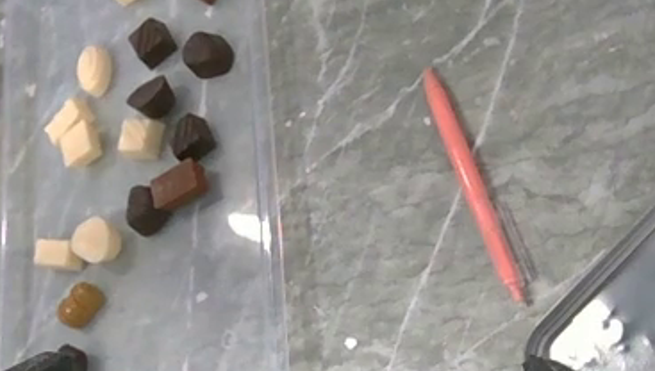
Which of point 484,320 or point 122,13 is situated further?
point 122,13

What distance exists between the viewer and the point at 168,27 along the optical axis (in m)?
0.568

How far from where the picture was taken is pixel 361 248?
0.439 meters

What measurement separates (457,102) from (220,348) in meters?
0.203

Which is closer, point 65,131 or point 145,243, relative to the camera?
point 145,243

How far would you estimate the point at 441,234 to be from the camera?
41.7 centimetres

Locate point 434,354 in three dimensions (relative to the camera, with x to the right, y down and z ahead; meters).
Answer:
(0.056, 0.089, 0.399)

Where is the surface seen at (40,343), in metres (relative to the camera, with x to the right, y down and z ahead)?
(-0.208, 0.114, 0.548)

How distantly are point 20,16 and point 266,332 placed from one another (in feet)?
1.243

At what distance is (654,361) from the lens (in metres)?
0.345

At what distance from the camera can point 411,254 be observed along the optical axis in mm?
423

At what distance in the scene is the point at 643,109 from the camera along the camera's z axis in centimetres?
38.3

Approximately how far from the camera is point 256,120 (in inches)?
19.82

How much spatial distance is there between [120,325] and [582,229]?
30.7cm

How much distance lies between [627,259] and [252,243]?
0.220 meters

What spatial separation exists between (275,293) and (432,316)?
0.102m

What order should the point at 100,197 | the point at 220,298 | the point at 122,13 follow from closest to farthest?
the point at 220,298, the point at 100,197, the point at 122,13

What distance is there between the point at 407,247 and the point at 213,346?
14.0cm

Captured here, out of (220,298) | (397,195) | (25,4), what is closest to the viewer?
(397,195)

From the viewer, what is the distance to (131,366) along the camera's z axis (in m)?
0.501

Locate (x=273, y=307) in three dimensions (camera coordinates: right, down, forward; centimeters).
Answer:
(-3.2, 7.3, 45.7)

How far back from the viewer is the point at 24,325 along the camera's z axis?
564 mm
